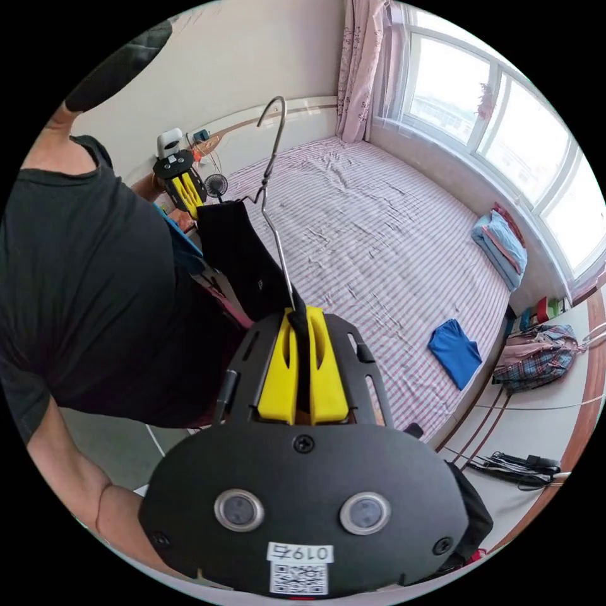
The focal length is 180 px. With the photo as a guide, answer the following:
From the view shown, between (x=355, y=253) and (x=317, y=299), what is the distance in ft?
1.216

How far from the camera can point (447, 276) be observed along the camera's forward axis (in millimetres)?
904

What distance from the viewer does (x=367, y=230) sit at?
3.447 feet

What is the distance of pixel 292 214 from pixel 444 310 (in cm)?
115.7

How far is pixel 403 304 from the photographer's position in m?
0.871

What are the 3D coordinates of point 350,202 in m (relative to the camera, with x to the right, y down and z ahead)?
(0.349, -0.768, 1.144)

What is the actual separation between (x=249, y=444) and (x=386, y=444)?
0.141ft

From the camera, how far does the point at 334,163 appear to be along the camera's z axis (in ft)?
4.351

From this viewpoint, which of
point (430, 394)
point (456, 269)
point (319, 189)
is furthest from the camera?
point (319, 189)

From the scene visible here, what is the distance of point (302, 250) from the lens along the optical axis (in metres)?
1.036

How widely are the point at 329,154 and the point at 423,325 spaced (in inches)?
69.72

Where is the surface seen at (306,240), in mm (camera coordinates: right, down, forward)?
(21, -416, 1057)

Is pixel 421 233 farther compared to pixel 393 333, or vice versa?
pixel 421 233

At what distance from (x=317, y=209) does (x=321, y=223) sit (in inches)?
5.58

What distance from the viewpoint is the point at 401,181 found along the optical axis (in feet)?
4.003

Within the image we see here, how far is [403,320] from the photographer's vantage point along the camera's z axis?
2.759 ft

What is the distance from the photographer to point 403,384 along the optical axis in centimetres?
72.8

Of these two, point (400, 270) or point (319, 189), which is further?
point (319, 189)

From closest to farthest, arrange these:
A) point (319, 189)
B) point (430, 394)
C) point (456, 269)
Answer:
1. point (430, 394)
2. point (456, 269)
3. point (319, 189)

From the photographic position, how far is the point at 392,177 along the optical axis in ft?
4.079

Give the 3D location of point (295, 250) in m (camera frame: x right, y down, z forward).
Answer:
(-0.049, -0.348, 1.039)

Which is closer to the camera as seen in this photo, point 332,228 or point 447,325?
point 447,325

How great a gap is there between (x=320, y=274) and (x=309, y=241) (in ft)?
0.811
